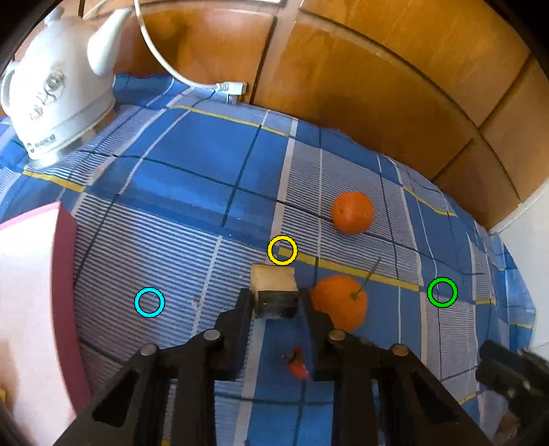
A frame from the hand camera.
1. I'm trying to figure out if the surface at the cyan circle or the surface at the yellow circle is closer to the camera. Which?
the surface at the cyan circle
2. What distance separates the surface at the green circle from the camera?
19.3 centimetres
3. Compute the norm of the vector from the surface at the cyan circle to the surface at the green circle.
30.1 centimetres
